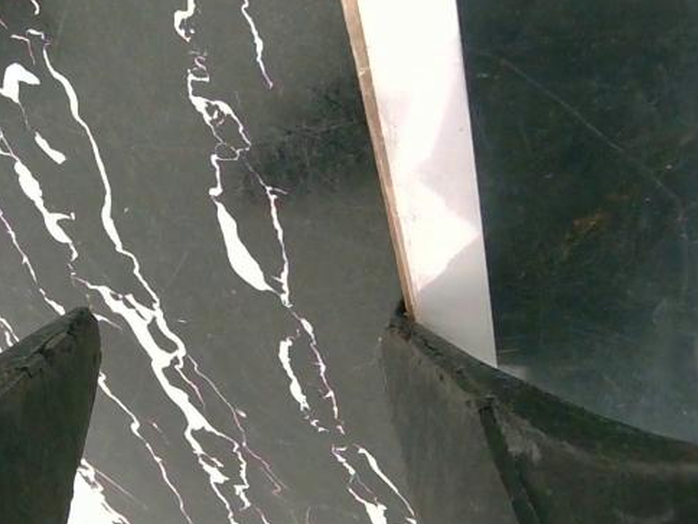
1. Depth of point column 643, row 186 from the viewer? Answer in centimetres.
About 11.0 cm.
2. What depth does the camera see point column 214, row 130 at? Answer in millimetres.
About 141 mm.
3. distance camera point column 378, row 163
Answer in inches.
About 5.0 in.
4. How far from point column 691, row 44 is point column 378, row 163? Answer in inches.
About 2.1 in.
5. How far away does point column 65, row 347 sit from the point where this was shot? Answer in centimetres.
About 11.5 cm.
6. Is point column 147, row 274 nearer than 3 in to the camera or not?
No.
